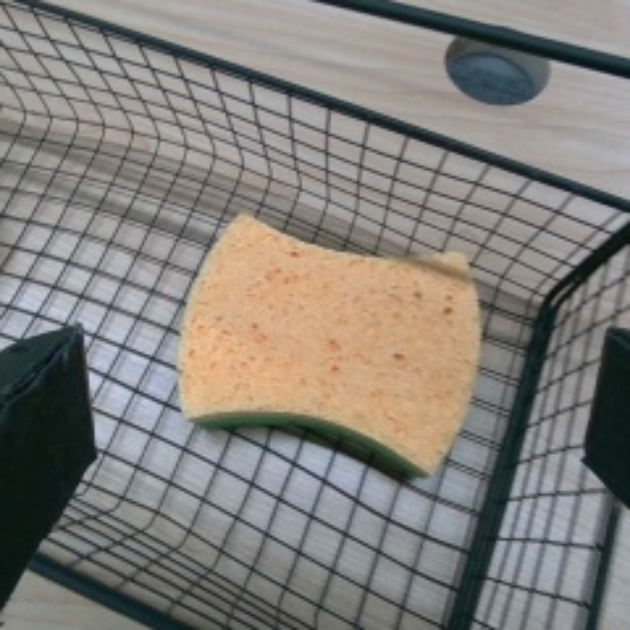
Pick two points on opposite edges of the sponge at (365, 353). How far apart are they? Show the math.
Real span: about 10.0 cm
Endpoints: (181, 321), (476, 373)
Apparent span = sqrt((476 - 181)^2 + (373 - 321)^2) = 300 px
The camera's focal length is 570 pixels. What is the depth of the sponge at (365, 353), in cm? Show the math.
Depth = focal length * real span / apparent span = 570 * 10.0 / 300 = 19.0 cm
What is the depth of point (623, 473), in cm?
8.5
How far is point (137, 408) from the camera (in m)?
0.21
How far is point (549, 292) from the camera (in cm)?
21.8
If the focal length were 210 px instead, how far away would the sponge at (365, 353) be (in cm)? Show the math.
Depth = focal length * real span / apparent span = 210 * 10.0 / 300 = 7.0 cm
